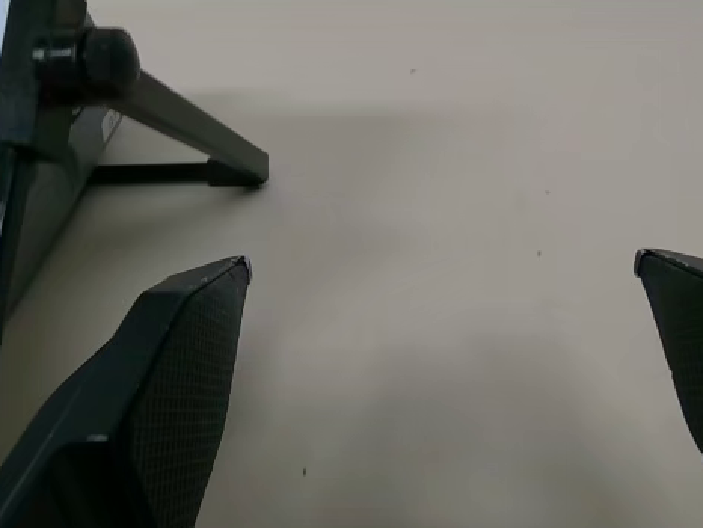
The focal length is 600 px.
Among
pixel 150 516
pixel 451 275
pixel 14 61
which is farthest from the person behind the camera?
pixel 451 275

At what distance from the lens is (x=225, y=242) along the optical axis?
0.669ft

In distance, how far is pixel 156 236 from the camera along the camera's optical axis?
21.1 cm

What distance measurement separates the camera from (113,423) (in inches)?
2.43

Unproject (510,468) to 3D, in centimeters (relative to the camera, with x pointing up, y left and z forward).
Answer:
(-4.6, -3.6, 13.5)

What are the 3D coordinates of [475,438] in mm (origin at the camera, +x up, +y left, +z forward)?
(-40, -29, 140)

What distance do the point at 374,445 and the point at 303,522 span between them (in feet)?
0.08

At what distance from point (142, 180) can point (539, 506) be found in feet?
0.60

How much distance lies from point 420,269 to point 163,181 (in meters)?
0.11

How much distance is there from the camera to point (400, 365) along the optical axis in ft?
0.50

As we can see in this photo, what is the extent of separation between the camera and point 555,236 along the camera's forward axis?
19.0 centimetres

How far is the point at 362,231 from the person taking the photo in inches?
7.89

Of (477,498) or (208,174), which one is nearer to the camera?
(477,498)

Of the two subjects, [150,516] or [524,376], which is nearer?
[150,516]

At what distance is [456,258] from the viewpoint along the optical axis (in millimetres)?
186

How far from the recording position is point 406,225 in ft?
0.66

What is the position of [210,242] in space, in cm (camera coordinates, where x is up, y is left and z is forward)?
(0.8, 4.8, 20.5)

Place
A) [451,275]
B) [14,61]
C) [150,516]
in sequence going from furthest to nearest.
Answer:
[451,275] → [14,61] → [150,516]

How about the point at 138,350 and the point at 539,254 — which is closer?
the point at 138,350

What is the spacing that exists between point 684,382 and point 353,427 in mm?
76

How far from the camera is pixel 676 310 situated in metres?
0.09
